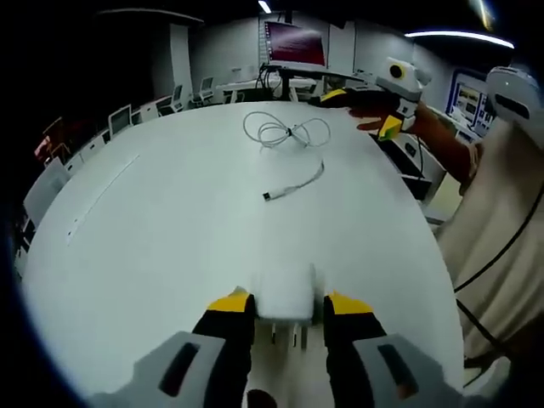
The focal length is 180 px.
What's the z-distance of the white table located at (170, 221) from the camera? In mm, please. 183
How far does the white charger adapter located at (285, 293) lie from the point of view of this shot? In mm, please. 98
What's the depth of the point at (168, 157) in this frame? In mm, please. 305
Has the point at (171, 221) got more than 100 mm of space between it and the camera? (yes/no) yes
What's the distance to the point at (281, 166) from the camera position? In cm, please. 26.0
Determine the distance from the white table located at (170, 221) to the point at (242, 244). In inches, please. 4.0
